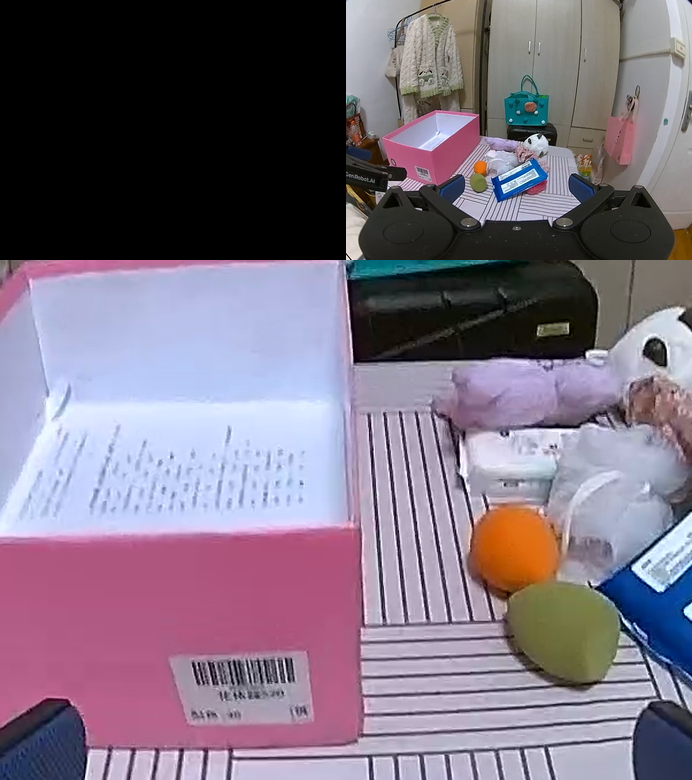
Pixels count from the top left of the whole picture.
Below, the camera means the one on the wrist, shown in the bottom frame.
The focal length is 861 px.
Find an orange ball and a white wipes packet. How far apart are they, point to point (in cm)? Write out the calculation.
Orange ball: at (515, 548), depth ≈ 38.5 cm
White wipes packet: at (509, 460), depth ≈ 46.4 cm
Offset in the image plane ≈ 4.6 cm
Depth offset = 46.4 − 38.5 = 7.9 cm
Distance = √(offset in the image plane² + depth offset²) = √(4.6² + 7.9²) = 9.1 cm
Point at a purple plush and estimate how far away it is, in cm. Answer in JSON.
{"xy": [526, 393], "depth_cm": 46.8}
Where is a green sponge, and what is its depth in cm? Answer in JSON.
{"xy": [564, 635], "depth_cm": 34.5}
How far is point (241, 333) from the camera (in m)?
0.523
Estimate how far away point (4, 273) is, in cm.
126.8
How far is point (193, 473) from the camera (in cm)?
49.0
